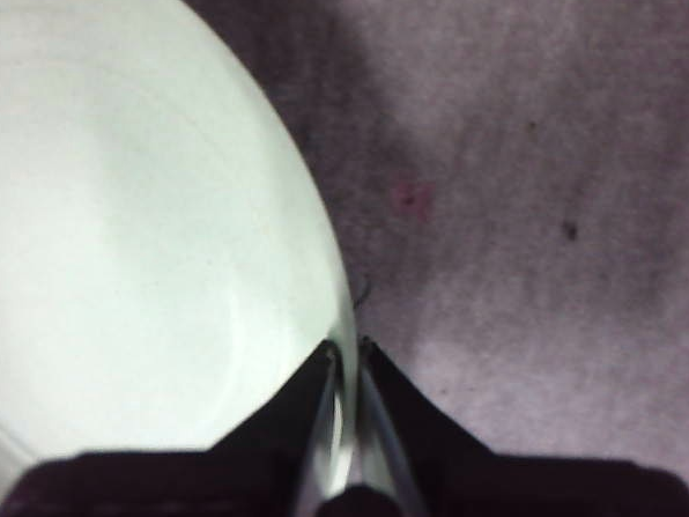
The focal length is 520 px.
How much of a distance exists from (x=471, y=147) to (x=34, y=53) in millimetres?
120

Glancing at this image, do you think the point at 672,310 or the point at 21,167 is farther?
the point at 21,167

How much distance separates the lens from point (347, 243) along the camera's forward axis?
13.8cm

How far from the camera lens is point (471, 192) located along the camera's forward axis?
0.12 meters

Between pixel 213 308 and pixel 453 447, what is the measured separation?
0.296ft

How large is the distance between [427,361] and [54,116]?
0.12 m

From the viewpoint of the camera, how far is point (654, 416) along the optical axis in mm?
127

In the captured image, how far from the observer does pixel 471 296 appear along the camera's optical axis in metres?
0.13

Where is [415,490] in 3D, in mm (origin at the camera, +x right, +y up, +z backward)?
(10, -32, -72)

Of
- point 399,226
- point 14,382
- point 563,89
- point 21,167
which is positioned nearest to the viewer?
point 563,89

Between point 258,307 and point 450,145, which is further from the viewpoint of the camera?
point 258,307

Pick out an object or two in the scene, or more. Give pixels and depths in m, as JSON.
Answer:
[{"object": "green plate", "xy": [125, 207], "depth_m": 0.151}]

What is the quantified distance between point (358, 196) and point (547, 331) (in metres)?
0.06

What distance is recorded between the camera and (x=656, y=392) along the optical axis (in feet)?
0.41

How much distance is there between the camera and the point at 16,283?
6.80 inches

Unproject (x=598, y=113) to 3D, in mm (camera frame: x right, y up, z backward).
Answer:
(55, 31, -112)

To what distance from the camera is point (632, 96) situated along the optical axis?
10.9cm

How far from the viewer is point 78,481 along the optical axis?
2.13 inches
